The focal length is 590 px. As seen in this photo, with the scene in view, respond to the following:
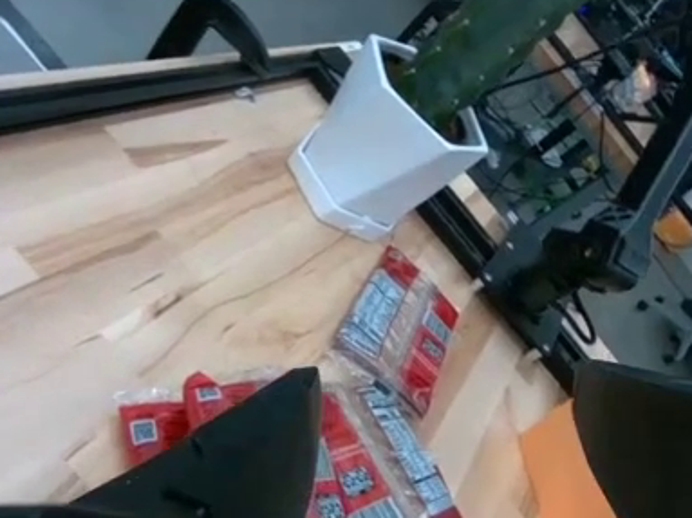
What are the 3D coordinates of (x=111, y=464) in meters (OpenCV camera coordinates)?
(-0.127, 0.113, 0.323)

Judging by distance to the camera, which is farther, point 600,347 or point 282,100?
point 600,347

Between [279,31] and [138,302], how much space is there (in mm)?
2401

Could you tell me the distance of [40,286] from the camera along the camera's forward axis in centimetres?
35.9

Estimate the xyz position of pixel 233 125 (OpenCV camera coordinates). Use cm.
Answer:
(-10.4, -12.6, 56.9)

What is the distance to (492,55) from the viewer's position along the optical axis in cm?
48.3

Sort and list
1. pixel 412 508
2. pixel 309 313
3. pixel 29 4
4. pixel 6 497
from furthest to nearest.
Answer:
pixel 29 4
pixel 309 313
pixel 412 508
pixel 6 497

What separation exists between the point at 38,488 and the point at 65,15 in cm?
175.8

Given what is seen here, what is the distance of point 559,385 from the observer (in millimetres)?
683

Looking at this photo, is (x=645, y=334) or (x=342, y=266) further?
(x=645, y=334)

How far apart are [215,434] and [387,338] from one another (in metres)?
0.437

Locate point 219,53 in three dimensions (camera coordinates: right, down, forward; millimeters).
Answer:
(-125, -205, 606)

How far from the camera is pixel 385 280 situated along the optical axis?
0.559 meters

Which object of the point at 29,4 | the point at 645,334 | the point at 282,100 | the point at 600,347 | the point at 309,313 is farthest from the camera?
the point at 645,334

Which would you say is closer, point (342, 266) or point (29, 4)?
point (342, 266)

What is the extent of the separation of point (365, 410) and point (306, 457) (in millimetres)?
356

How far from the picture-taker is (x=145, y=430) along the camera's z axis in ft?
1.082

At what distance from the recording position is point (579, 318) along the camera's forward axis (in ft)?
2.503

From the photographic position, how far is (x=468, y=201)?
31.15 inches

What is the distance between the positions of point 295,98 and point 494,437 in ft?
1.389

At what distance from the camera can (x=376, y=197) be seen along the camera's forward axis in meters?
0.552

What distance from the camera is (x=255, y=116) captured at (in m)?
0.600

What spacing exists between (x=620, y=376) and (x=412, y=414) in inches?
15.83
